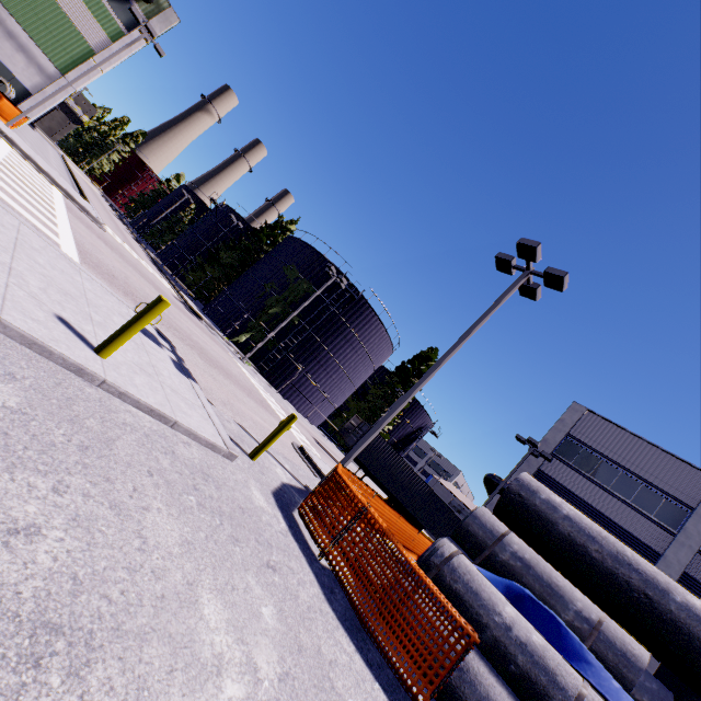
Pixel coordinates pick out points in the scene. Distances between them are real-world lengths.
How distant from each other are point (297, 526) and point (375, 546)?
1611 mm

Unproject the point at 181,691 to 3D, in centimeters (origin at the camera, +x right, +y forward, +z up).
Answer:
(-109, 225, -219)

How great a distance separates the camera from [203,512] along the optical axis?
425 centimetres

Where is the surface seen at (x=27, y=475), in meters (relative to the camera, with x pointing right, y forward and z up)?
(-2.39, 2.59, -0.93)

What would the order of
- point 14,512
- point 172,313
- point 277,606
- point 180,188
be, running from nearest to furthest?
1. point 14,512
2. point 277,606
3. point 172,313
4. point 180,188

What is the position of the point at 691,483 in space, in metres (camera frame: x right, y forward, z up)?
(19.80, 20.34, -7.72)

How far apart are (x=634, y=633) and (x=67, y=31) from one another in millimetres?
41624

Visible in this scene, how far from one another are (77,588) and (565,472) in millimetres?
27047

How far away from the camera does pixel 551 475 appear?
2330 centimetres

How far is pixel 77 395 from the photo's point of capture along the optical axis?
13.1ft

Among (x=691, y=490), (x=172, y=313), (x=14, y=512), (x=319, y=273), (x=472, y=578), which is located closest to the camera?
(x=14, y=512)

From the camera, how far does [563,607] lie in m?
10.4

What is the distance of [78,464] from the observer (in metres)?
3.12

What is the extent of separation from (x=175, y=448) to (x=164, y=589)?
8.22 feet

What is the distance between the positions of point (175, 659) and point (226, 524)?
6.98 ft

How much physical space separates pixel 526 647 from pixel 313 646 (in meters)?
4.10

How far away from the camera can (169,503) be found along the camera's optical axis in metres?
3.81

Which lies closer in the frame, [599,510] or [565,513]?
[565,513]

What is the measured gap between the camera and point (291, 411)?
28.7 meters

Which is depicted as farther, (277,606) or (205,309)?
(205,309)

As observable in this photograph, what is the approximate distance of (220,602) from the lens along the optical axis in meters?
3.22

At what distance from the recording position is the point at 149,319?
16.9ft

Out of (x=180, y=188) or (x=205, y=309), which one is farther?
(x=180, y=188)
